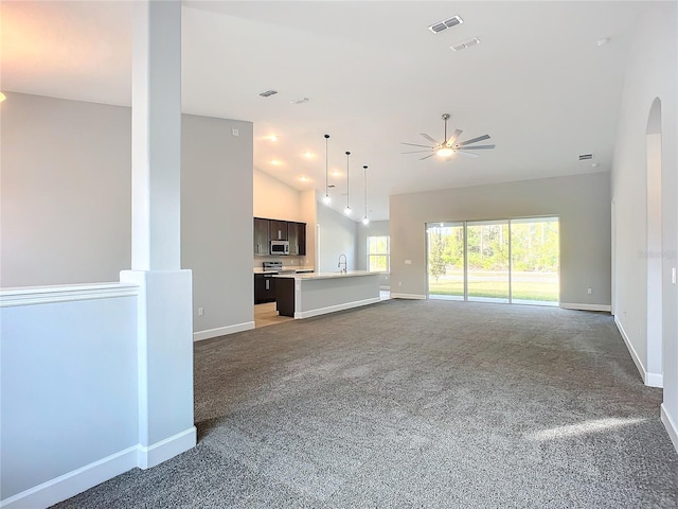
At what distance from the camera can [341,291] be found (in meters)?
8.34

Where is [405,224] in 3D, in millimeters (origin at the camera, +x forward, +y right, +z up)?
(10633, 1967, 897)

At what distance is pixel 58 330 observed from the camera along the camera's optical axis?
1.89 m

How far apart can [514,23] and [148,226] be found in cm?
387

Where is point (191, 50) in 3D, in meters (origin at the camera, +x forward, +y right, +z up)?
(3.81, -1.57, 2.17)

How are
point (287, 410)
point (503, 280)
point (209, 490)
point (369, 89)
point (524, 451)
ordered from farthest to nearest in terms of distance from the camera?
point (503, 280)
point (369, 89)
point (287, 410)
point (524, 451)
point (209, 490)

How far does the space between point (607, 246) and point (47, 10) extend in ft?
32.3

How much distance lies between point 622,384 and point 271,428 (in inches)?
132

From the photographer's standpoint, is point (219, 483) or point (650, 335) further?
point (650, 335)

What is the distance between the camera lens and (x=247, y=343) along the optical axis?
5.17 meters

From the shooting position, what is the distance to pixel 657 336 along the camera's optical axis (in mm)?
3428

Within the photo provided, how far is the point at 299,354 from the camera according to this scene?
15.0 feet

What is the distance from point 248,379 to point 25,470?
79.2 inches

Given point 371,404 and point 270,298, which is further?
point 270,298

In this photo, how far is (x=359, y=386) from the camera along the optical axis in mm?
3430

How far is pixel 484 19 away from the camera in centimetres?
351

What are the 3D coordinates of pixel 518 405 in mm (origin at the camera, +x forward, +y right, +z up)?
(2977, 1493, -1255)

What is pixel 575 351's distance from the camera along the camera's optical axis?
465cm

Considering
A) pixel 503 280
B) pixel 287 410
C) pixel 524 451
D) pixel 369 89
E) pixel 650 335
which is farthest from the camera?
pixel 503 280

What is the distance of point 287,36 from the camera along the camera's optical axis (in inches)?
145

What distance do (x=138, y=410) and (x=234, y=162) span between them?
4.49m

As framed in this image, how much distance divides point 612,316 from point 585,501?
6955 millimetres
